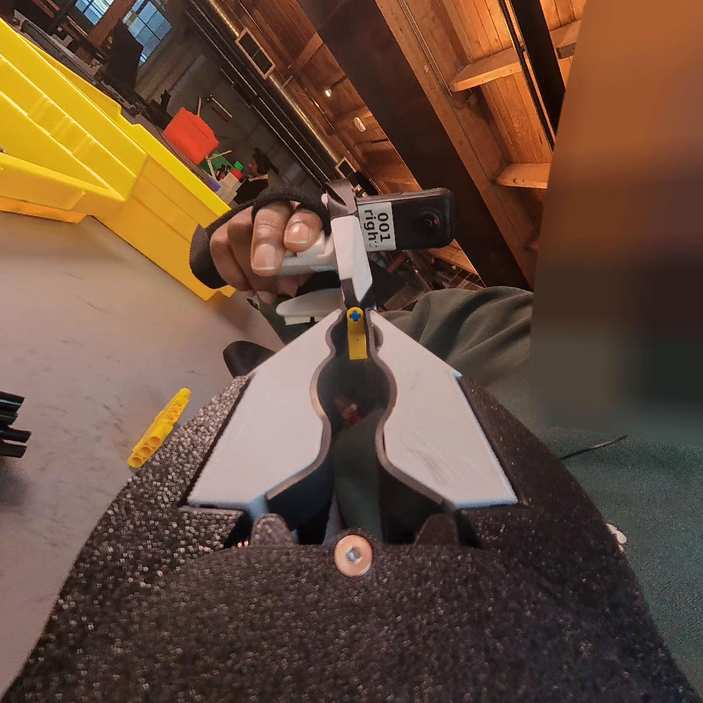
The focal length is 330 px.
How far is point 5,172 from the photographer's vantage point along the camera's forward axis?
226 millimetres

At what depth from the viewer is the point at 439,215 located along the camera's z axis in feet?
0.841

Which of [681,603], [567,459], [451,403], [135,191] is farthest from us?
[135,191]

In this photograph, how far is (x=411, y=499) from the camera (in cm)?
7.0

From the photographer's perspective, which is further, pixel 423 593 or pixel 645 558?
pixel 645 558

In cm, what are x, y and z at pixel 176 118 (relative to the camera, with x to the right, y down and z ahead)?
(-129.7, -174.2, 249.0)

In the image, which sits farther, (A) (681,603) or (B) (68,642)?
(A) (681,603)

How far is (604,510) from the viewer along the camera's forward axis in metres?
0.200

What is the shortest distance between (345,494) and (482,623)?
10.56 inches

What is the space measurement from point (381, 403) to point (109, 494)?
0.249 meters

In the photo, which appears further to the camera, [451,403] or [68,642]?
[451,403]

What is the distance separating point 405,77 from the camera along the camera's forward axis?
11.345 ft

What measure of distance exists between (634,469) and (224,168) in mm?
3878

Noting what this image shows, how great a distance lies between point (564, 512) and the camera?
0.061 metres

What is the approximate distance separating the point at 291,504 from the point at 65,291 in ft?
0.937

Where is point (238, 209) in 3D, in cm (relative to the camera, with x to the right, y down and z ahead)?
(-8.0, -10.2, 23.8)

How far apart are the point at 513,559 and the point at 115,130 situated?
465 mm

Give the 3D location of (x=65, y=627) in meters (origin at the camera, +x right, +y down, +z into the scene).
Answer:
(-0.041, 0.040, 0.049)

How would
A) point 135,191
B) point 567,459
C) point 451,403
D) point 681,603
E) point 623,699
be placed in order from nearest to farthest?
1. point 623,699
2. point 451,403
3. point 681,603
4. point 567,459
5. point 135,191

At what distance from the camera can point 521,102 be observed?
10.635 feet

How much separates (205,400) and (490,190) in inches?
188.13

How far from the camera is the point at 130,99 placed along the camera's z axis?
98.86 inches

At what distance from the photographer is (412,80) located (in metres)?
3.443
